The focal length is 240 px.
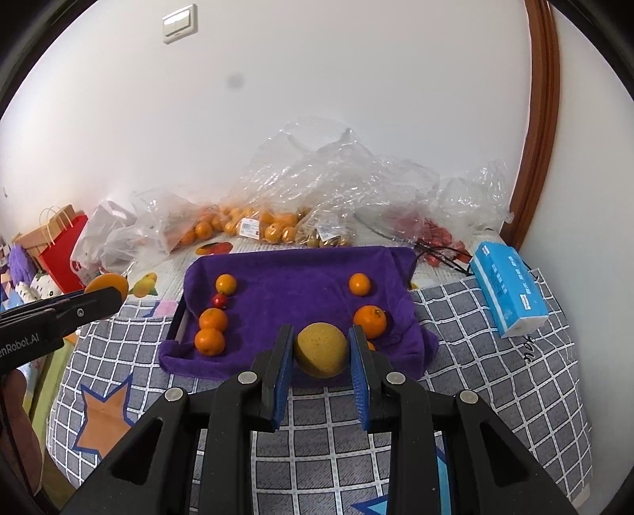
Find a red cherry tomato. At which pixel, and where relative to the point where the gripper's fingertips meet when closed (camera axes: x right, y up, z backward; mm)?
[219,300], offset (-156, -10, -215)

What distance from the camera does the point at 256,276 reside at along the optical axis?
40.5cm

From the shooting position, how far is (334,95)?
0.39 meters

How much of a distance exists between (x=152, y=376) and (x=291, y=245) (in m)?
0.35

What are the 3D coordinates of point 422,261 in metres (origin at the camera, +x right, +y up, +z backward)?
(0.185, 0.016, -0.426)

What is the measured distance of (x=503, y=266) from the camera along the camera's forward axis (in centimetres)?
30.8

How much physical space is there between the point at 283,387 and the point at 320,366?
0.03m

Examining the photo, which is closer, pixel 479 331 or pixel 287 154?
pixel 479 331

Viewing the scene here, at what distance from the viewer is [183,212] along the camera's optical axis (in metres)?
0.42

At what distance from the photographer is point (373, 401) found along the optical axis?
0.07 metres

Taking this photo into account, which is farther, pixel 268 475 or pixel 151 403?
pixel 151 403

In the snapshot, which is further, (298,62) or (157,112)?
(157,112)

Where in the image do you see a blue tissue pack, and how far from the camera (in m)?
(509,293), 0.275 m

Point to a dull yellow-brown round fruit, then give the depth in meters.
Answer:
(321,349), 0.105 meters

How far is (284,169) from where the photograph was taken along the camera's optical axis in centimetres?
44.1

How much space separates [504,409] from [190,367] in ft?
1.32

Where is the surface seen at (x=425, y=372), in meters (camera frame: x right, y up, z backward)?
(0.132, -0.131, -0.272)

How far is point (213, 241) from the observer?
50.1cm

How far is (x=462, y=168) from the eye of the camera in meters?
0.46

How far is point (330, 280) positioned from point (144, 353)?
328 mm

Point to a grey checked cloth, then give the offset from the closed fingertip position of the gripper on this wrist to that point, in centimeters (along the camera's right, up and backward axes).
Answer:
(495, 376), offset (22.8, -10.5, -10.9)
